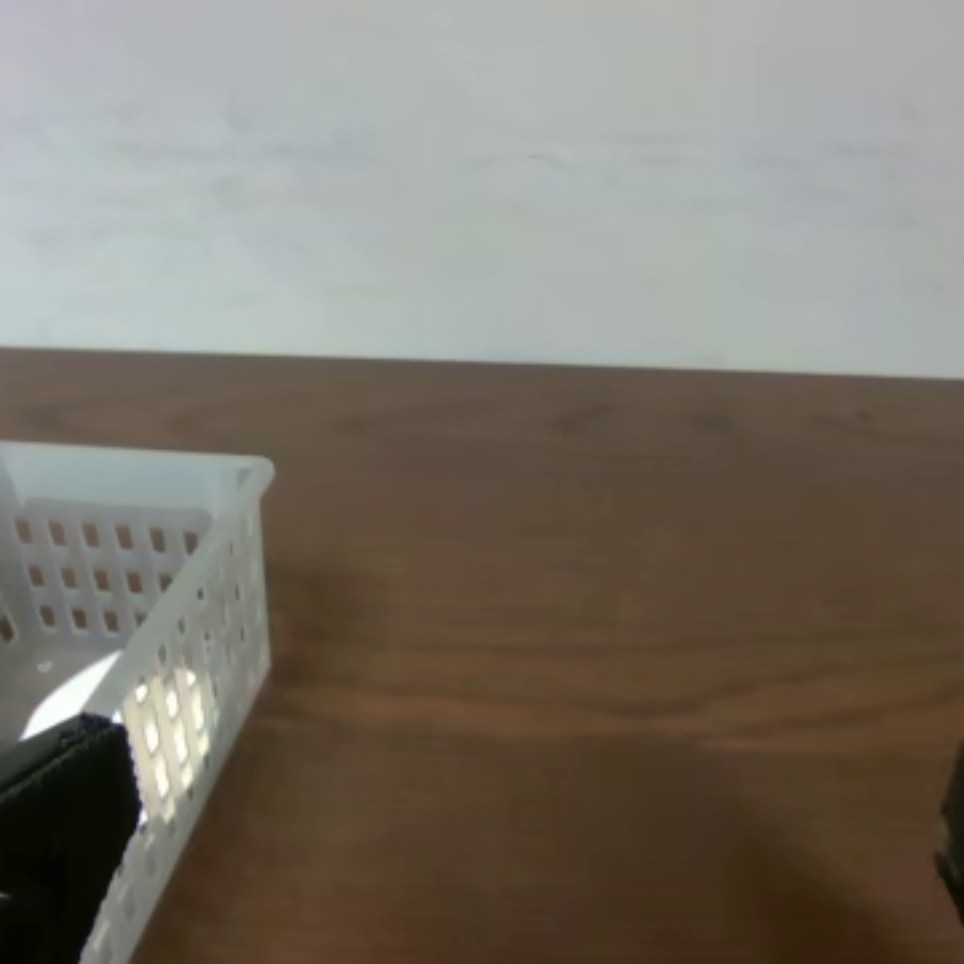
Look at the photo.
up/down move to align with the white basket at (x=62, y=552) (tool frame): Down by 9.3 centimetres
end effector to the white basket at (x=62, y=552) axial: 21.8 centimetres
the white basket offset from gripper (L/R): Left by 18.2 centimetres
